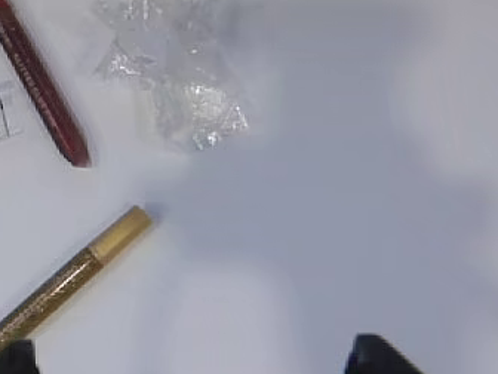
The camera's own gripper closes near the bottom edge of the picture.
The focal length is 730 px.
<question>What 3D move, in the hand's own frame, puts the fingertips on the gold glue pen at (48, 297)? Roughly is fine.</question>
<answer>Measured from the fingertips in the end effector's frame, the gold glue pen at (48, 297) lies 66 millimetres to the left, 117 millimetres down and 210 millimetres forward.</answer>
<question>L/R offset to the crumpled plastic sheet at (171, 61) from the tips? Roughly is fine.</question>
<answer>4 millimetres to the left to line up with the crumpled plastic sheet at (171, 61).</answer>
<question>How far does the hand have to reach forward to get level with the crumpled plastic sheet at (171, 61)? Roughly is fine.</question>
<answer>Still 277 millimetres.</answer>
